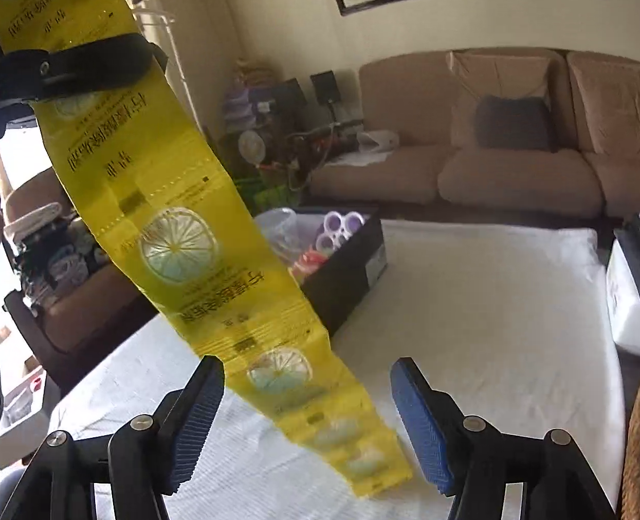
the black storage box at (354, 263) distance to camera ... 50 cm.
the surface at (408, 70) vs the surface at (295, 513) closest ... The surface at (295, 513).
distance camera to the surface at (531, 371) ... 31 cm.
the black storage box at (354, 263) to the white table at (493, 325) straight line ... 24 cm.
the surface at (531, 371) to the surface at (129, 341) dist ... 74 cm.
the white table at (493, 325) depth (from camera) ... 40 cm.
